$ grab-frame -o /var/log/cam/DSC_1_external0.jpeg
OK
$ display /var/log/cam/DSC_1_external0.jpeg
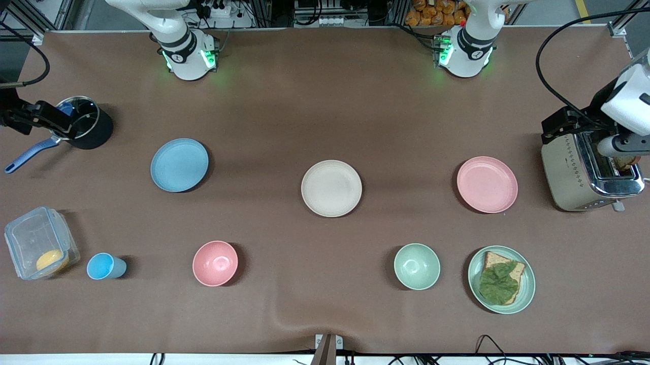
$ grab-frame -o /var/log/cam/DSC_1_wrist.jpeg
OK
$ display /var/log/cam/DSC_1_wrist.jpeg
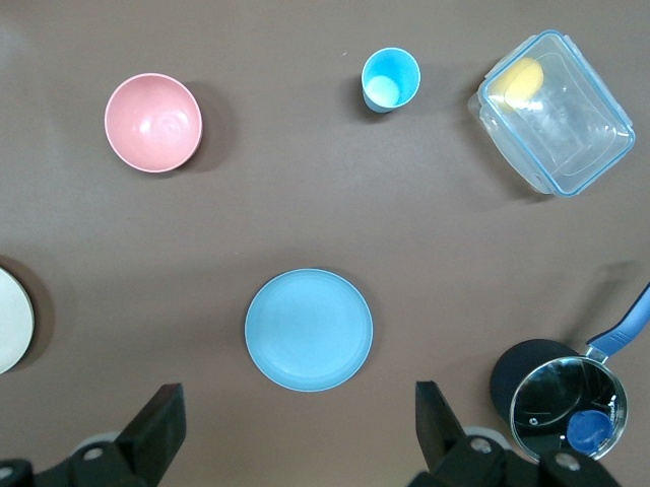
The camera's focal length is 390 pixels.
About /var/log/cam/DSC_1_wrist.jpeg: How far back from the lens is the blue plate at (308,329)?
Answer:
Maybe 0.633 metres.
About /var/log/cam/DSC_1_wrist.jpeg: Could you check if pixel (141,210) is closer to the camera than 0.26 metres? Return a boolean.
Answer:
false
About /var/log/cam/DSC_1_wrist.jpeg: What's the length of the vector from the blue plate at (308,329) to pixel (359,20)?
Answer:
My estimate is 0.478 metres.
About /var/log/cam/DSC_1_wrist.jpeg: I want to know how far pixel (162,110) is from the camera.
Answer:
Estimated at 0.582 metres.
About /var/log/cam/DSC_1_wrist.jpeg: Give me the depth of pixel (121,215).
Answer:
Looks like 0.614 metres.
